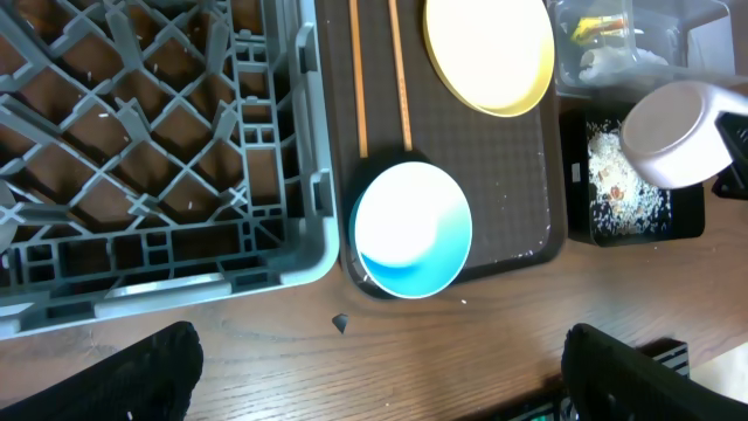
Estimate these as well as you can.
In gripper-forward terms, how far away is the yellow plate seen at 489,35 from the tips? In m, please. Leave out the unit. 0.410
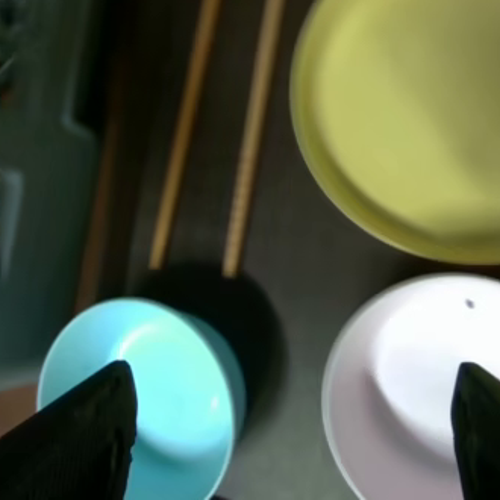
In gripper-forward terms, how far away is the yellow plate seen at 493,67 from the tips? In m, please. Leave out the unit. 0.200
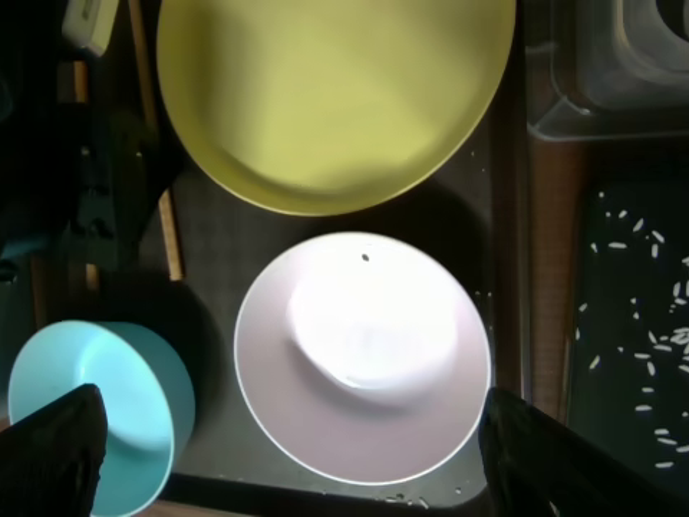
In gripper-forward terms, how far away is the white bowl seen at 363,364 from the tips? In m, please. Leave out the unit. 0.140
